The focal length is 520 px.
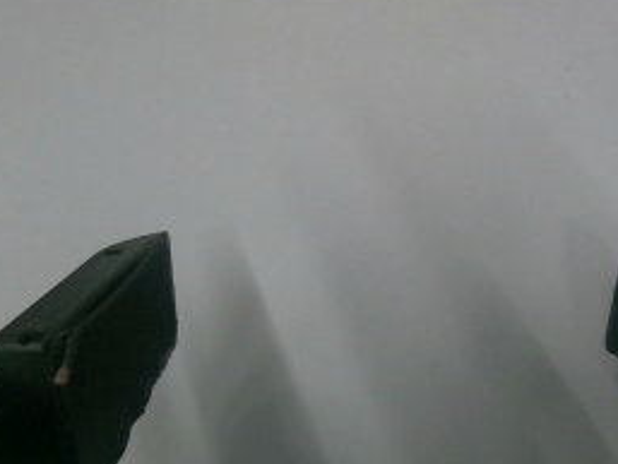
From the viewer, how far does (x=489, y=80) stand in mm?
153

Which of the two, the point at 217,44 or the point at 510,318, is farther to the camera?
the point at 217,44

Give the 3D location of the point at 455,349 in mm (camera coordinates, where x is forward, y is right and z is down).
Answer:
(116, 33, 26)

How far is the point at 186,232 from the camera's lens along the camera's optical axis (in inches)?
5.43

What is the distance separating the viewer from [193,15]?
0.588ft

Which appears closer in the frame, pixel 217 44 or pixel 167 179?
pixel 167 179

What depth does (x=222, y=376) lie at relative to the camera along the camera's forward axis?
119mm

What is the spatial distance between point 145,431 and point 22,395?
0.058 meters

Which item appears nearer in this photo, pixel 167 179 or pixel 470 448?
pixel 470 448

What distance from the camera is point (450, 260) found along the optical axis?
0.126m

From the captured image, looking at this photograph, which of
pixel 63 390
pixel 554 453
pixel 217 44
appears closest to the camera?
pixel 63 390

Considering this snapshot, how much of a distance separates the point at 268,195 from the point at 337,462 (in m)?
0.068

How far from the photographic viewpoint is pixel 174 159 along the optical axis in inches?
5.89

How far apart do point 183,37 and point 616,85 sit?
13.5 centimetres

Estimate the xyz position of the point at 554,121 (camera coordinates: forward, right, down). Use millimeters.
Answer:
(143, 69, -31)

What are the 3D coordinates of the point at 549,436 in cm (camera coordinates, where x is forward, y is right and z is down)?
(10.5, 5.0, 4.2)

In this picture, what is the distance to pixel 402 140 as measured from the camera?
14.5cm

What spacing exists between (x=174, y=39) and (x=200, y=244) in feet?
0.257

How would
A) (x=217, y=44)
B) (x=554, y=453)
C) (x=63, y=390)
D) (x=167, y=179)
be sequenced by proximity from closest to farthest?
(x=63, y=390), (x=554, y=453), (x=167, y=179), (x=217, y=44)

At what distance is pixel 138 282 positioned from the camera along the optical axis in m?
0.080

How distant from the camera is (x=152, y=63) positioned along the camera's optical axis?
169mm

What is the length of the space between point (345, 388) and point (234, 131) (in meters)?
0.080
